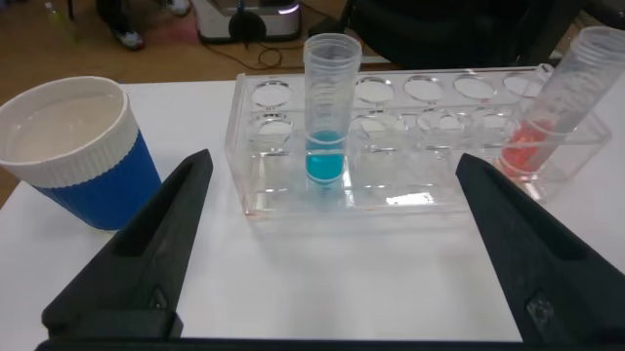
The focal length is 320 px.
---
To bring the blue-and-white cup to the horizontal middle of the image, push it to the right.
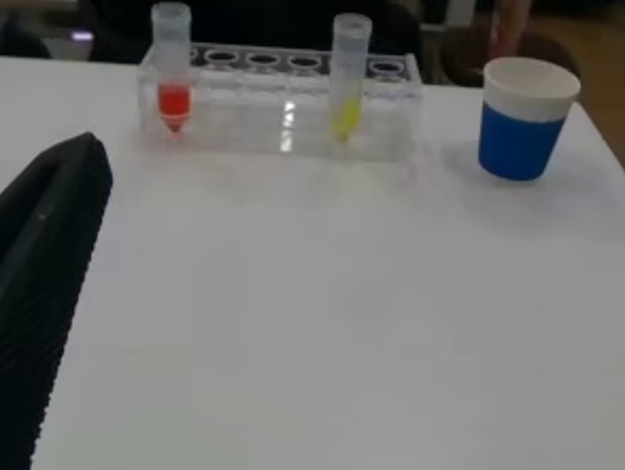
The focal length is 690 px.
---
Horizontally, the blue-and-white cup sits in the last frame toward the right.
